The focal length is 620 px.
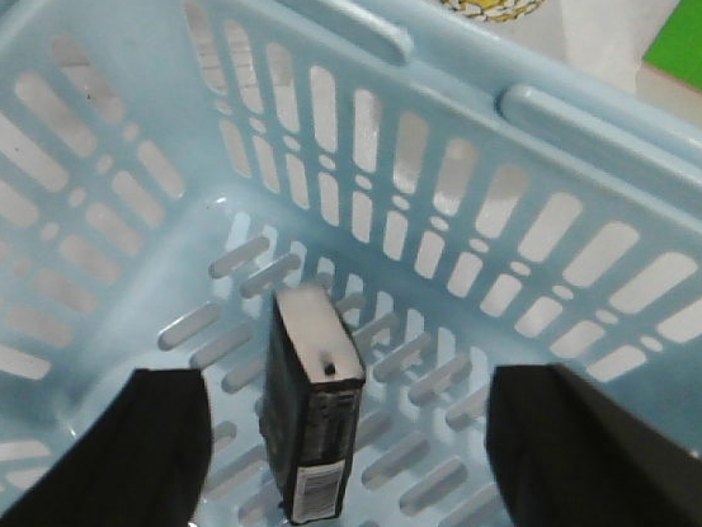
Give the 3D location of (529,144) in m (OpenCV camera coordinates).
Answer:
(0.055, -0.037, 0.194)

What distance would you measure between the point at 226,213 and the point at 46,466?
0.158m

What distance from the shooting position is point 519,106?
0.186m

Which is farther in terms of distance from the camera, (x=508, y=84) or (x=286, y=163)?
(x=286, y=163)

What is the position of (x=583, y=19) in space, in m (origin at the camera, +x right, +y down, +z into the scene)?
(0.149, -0.157, 0.405)

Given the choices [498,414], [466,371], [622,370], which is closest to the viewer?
[498,414]

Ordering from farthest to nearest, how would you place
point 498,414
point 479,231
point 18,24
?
point 479,231 → point 18,24 → point 498,414

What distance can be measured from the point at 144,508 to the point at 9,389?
254 mm

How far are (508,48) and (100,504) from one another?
0.160m

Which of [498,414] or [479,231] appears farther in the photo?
[479,231]

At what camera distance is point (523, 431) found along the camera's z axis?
0.100 metres

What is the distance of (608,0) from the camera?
0.409 m

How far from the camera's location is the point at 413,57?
0.649 feet

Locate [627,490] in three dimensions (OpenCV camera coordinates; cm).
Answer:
(3.6, 2.9, 8.3)

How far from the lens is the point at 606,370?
0.297 m

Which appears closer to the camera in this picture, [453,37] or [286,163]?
[453,37]

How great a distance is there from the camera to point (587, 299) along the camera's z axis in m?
0.253

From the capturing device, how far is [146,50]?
0.830 ft

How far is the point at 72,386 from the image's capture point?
334 mm

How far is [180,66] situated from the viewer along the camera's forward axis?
266mm

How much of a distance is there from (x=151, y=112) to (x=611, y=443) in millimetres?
250

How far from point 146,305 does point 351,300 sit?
11.4 centimetres

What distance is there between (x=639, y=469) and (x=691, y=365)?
182 mm
